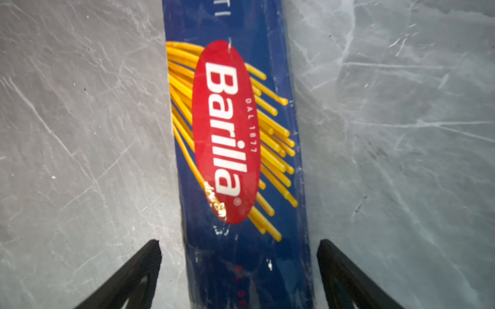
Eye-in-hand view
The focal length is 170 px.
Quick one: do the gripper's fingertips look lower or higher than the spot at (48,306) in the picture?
higher
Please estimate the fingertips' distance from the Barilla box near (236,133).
0.059 m
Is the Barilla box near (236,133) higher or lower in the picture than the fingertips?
higher
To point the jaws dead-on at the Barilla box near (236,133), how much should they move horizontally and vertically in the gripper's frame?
0.001 m to the left / 0.056 m up
